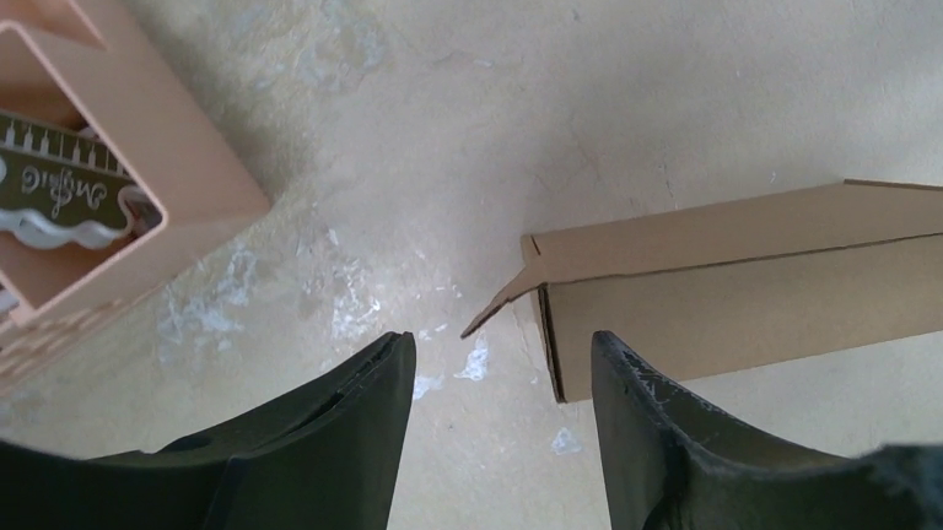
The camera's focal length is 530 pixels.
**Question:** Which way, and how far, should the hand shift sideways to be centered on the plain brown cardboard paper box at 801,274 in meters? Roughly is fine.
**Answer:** Right 0.11 m.

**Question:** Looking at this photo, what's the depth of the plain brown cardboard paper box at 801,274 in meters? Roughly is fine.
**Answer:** Approximately 0.20 m.

